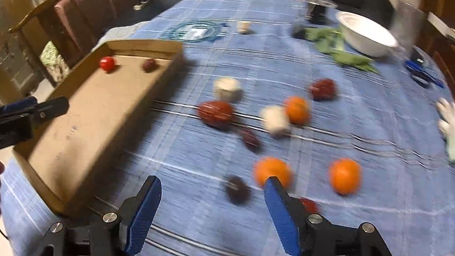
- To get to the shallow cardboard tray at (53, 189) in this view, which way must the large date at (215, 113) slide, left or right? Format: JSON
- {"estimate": "left"}
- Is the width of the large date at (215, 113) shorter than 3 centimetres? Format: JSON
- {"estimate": false}
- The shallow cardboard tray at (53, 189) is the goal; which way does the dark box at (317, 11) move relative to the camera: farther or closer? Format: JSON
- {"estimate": "closer"}
